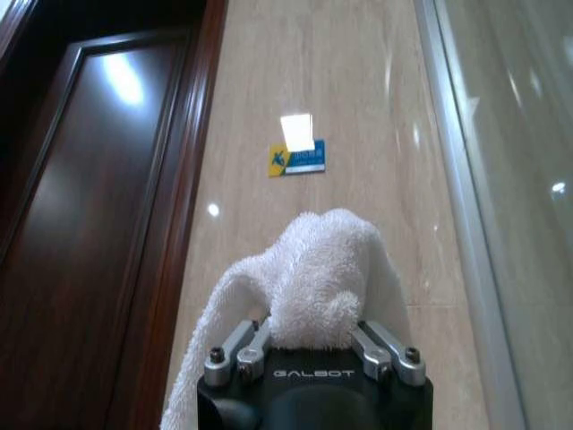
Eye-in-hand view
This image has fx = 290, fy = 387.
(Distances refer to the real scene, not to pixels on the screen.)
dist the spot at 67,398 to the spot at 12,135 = 0.65 m
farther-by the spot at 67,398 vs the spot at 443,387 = 0.19 m
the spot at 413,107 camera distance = 0.64 m
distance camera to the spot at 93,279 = 0.73 m
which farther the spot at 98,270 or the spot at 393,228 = the spot at 98,270
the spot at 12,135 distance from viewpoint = 0.88 m
